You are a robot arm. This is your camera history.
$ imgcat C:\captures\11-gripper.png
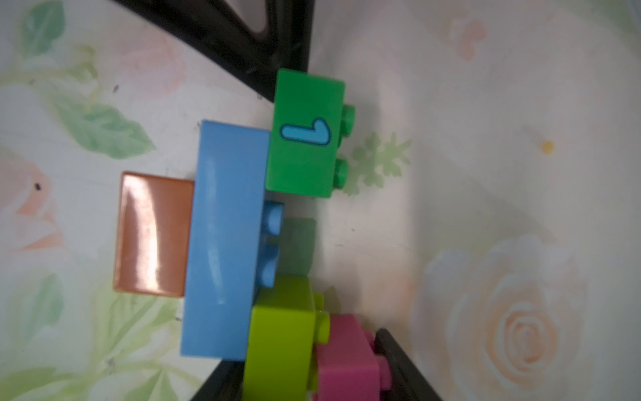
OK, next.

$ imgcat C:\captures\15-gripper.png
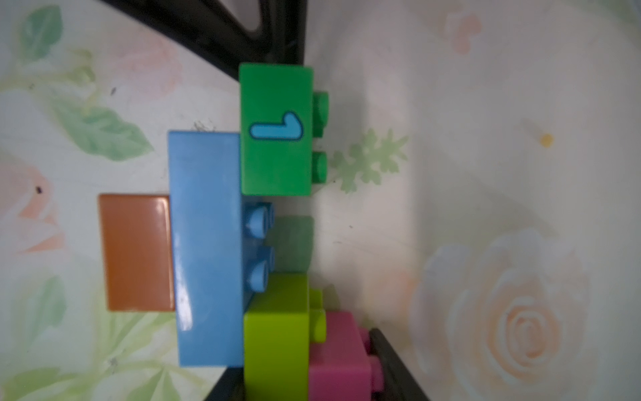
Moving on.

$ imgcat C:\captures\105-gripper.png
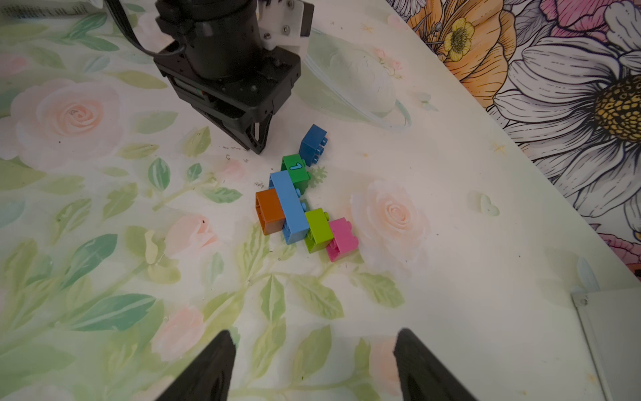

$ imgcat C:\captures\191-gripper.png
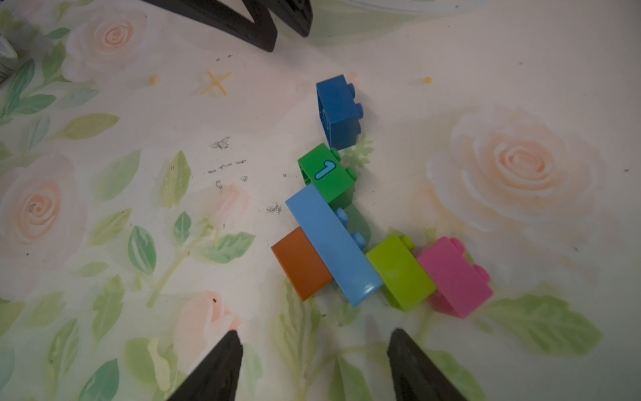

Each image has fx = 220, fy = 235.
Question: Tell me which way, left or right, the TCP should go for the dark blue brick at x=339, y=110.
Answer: right

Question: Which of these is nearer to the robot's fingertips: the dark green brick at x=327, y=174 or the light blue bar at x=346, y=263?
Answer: the light blue bar

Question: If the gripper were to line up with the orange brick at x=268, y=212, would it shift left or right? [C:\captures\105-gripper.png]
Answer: left

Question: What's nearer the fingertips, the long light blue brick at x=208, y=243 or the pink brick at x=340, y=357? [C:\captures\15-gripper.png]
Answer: the pink brick

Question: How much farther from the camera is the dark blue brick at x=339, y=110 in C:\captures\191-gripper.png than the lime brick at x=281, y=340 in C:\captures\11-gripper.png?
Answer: 0.072 m

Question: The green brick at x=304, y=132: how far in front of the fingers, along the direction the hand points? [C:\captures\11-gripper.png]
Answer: 0.007 m

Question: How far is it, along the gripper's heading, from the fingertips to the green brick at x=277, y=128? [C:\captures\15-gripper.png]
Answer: 0.007 m

